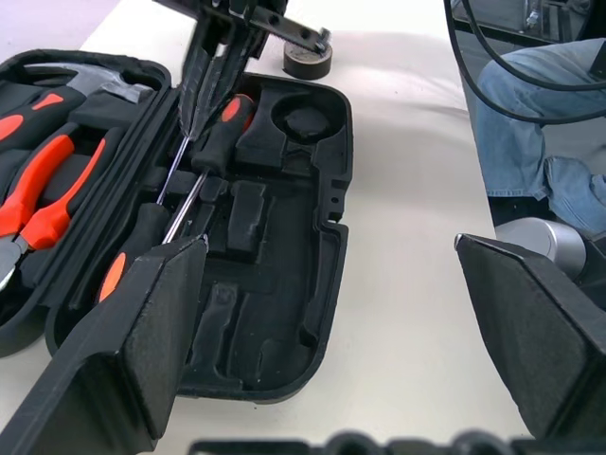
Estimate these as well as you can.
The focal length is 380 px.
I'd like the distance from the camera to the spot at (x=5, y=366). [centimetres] Looks like 19.6 centimetres.
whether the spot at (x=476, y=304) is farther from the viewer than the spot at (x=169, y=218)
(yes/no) no
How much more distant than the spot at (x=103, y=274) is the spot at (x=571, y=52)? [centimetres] by 64.2 centimetres
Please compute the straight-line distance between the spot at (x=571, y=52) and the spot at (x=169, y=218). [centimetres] Best guess: 101.4 centimetres.
